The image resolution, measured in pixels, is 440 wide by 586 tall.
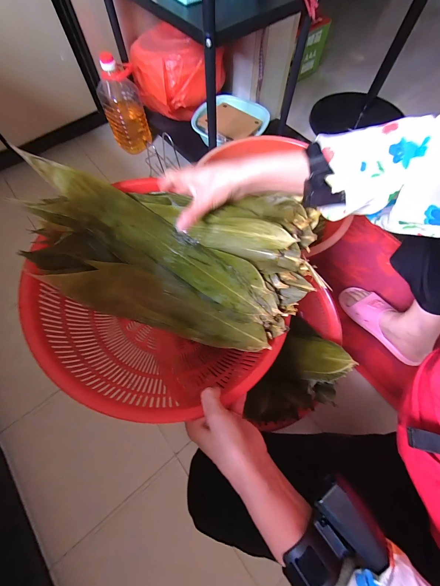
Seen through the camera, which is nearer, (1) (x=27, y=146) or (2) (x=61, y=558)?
(2) (x=61, y=558)

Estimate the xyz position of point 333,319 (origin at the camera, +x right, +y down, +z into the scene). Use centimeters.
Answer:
(22.1, 5.2, 46.8)

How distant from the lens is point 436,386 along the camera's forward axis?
0.32m

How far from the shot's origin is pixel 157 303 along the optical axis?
1.443 feet

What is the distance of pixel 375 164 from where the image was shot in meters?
0.26

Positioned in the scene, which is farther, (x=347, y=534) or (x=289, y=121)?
(x=289, y=121)

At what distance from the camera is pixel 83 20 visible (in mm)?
699

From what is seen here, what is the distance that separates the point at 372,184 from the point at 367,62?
1.35m

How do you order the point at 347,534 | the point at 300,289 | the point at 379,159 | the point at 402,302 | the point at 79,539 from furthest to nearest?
the point at 402,302 → the point at 79,539 → the point at 300,289 → the point at 379,159 → the point at 347,534

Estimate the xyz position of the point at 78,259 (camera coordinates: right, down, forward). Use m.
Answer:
(-0.215, -0.051, 0.365)

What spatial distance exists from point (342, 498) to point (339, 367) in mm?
224

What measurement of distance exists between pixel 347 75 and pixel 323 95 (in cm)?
21.2

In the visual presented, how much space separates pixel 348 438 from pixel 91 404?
391mm

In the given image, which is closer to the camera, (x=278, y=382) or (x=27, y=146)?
(x=278, y=382)

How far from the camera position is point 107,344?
40.1 cm

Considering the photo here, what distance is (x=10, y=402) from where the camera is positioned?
2.012 ft

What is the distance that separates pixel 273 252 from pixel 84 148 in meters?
1.00

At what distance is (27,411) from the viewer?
611mm

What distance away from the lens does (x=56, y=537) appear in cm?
49.6

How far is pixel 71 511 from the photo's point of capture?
0.52 meters

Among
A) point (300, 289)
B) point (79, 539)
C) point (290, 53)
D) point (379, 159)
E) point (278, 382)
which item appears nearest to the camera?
point (379, 159)

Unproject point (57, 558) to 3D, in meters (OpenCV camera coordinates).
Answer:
(-0.324, 0.532, 0.479)

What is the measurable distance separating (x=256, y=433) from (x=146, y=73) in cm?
101.3
